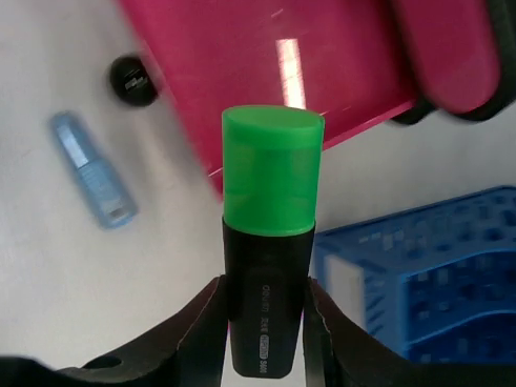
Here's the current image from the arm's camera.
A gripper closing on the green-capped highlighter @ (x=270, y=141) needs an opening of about 2.6 cm.
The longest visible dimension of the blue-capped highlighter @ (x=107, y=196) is 8.6 cm.
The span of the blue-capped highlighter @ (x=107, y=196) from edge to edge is 2.4 cm.
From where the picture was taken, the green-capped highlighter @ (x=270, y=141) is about 10.0 cm away.
